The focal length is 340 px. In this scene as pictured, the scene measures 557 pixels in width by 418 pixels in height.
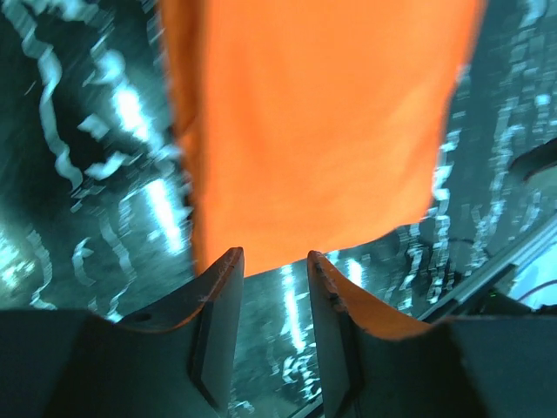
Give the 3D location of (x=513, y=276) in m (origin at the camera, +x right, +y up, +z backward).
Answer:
(0.428, -0.117, -0.613)

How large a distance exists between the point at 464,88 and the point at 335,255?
0.209 metres

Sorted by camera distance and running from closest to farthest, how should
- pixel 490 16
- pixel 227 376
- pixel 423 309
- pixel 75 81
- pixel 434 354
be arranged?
1. pixel 434 354
2. pixel 227 376
3. pixel 75 81
4. pixel 490 16
5. pixel 423 309

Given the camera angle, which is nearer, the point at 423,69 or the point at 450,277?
the point at 423,69

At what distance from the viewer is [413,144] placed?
0.250 m

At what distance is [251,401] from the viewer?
1.018 ft

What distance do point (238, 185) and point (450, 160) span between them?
270mm

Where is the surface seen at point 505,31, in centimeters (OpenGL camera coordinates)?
(22.7, 18.2, -33.8)

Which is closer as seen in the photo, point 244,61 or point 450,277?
point 244,61

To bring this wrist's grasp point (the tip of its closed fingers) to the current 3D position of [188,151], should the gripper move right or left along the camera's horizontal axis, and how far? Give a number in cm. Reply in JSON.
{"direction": "left", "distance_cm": 4.9}

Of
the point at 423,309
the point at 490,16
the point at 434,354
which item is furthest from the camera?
the point at 423,309

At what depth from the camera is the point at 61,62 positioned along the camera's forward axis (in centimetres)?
14.8

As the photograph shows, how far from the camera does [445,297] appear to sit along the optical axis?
497 mm

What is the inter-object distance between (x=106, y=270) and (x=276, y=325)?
153mm

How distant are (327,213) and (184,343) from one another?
0.587 feet

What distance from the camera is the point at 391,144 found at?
23.5cm

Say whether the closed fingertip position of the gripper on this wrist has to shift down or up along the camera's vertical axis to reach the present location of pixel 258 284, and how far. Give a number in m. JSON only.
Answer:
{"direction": "down", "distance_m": 0.036}

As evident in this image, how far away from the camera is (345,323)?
0.073m

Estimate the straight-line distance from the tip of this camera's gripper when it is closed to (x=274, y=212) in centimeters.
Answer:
6.6

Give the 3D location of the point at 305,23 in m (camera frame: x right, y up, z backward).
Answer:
(0.014, 0.099, -0.176)

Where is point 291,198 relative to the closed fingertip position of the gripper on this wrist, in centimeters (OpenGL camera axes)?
(0.9, 2.8, -6.3)

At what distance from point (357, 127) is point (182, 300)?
6.60 inches

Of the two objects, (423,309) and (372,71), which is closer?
(372,71)

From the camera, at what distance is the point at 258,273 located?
259 millimetres

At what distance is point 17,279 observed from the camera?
0.547ft

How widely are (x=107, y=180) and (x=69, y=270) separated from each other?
53mm

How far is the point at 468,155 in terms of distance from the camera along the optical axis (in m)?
0.381
